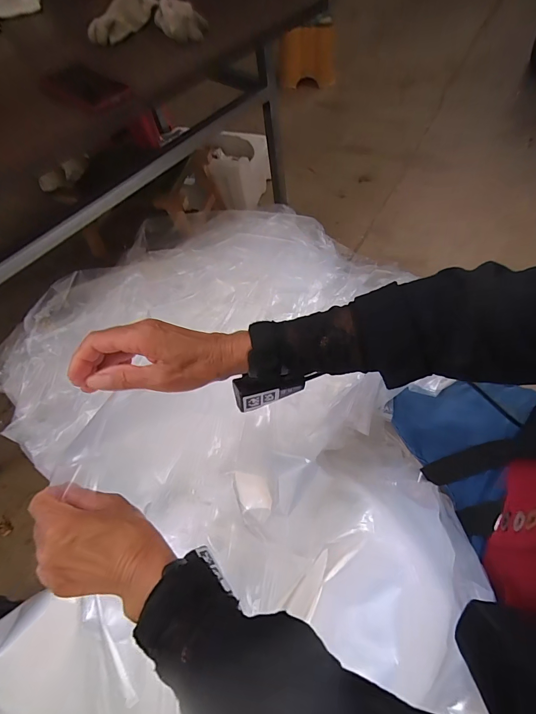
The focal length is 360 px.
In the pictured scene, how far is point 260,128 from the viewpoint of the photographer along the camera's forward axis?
1246mm

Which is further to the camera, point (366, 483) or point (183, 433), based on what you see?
point (366, 483)

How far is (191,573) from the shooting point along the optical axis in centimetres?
28.1

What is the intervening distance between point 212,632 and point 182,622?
0.02m

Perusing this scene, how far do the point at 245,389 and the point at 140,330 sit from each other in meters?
0.11

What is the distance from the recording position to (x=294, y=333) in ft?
1.05

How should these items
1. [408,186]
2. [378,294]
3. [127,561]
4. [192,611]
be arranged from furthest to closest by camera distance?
[408,186]
[378,294]
[127,561]
[192,611]

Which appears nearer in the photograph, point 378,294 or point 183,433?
point 378,294

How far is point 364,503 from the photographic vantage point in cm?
49.6

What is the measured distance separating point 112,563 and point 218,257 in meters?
0.56

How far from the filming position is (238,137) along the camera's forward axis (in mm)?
1308

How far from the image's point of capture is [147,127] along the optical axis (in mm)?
1254

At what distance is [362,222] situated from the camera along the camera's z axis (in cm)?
134.5

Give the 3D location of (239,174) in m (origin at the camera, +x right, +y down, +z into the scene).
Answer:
(-0.089, -0.608, 1.189)

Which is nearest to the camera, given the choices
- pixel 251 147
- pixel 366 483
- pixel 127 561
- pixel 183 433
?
pixel 127 561

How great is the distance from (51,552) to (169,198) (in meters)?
0.90

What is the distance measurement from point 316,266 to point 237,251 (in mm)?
162

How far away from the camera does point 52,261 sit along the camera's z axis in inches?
46.36

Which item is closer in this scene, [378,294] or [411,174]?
[378,294]

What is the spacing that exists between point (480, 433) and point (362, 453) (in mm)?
275

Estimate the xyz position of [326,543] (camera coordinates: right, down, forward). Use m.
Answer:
(0.076, 0.235, 0.444)

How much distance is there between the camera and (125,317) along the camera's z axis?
58.7 cm

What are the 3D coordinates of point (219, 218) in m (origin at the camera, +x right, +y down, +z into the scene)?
(-0.108, -0.322, 0.836)
